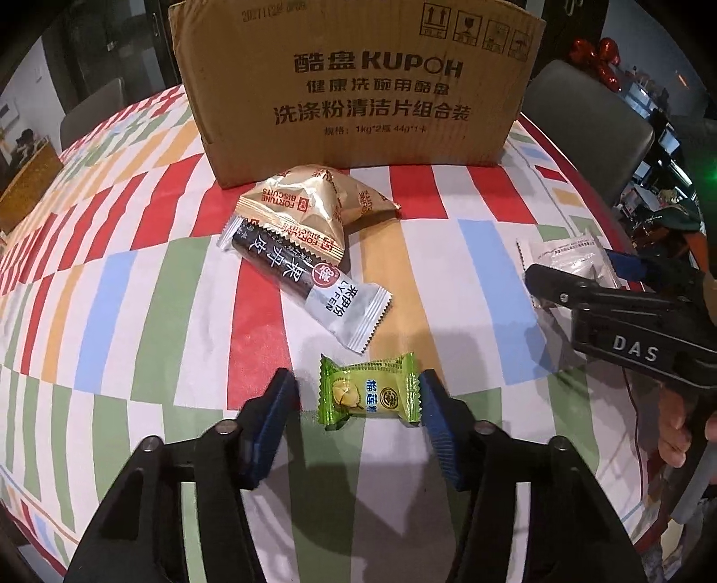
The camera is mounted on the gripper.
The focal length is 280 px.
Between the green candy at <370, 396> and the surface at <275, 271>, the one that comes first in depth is the green candy at <370, 396>.
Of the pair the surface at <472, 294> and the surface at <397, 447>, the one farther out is the surface at <472, 294>.
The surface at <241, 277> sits 14.8 centimetres from the camera.
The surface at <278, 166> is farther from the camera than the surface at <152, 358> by 4.9 centimetres.
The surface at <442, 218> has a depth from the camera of 17.1 centimetres.
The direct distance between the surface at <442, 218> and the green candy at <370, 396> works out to 12.5 centimetres.
